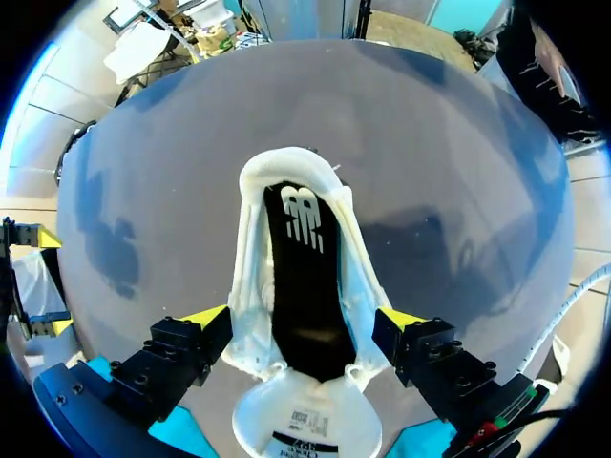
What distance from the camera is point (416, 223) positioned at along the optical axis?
194mm

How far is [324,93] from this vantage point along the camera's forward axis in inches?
7.88

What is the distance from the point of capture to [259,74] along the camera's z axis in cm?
20.7

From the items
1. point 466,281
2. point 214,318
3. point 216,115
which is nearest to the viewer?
point 214,318

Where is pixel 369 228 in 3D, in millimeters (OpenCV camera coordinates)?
(67, -5, 199)

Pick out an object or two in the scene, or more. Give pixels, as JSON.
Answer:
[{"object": "white tongue", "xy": [305, 420]}, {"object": "black insole", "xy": [305, 286]}]

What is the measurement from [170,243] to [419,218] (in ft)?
0.986

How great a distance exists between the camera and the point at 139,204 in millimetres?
226

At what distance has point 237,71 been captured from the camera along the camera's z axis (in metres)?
0.210

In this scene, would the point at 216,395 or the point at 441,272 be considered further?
the point at 216,395

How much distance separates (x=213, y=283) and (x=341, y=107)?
25.5cm

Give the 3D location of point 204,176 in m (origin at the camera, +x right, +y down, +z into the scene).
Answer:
(-0.119, -0.069, 0.214)

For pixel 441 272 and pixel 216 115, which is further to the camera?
pixel 216 115

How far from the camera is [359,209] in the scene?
0.654 feet

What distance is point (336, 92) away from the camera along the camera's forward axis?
0.199m

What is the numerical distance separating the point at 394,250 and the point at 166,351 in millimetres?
207

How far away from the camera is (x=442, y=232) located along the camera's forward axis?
191 mm

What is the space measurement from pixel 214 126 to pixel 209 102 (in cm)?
4.8
